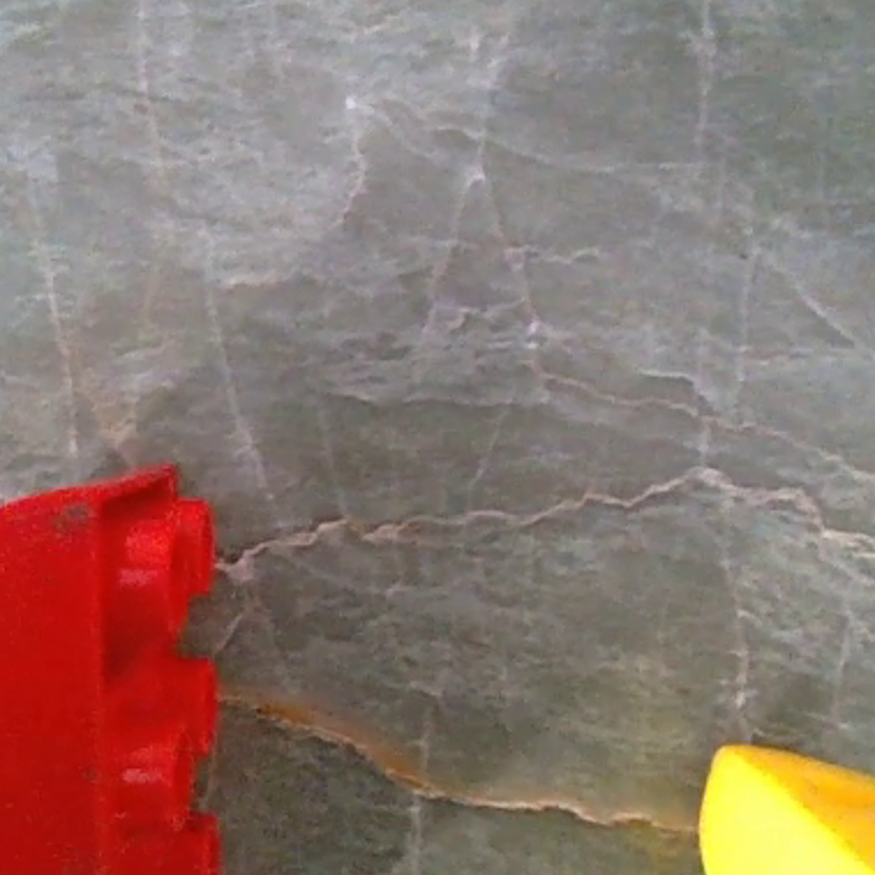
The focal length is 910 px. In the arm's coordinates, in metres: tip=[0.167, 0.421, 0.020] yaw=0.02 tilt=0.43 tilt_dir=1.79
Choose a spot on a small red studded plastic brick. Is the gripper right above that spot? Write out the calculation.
Small red studded plastic brick: pixel (31, 726)
Where the gripper would land: (352, 781)
Offset right in the picture ≈ -0.020 m
Offset up in the picture ≈ 0.016 m
Picture right, in the arm's axes = (cos(yaw), sin(yaw)) = (cos(0.02), sin(0.02)) = (1.000, 0.020)
Picture up, in the arm's axes = (-sin(yaw), cos(yaw)) = (-0.020, 1.000)
Move = offset right * picture right + offset up * picture up = -0.020 * (1.000, 0.020) + 0.016 * (-0.020, 1.000) = (-0.020, 0.016) m
Target = tip + move = (0.167, 0.421) + (-0.020, 0.016) = (0.147, 0.437) m
Length of the move = sqrt((-0.020)^2 + 0.016^2) = 0.026 m
Lined up (within 0.02 m)? 0.026 >= 0.02, so no
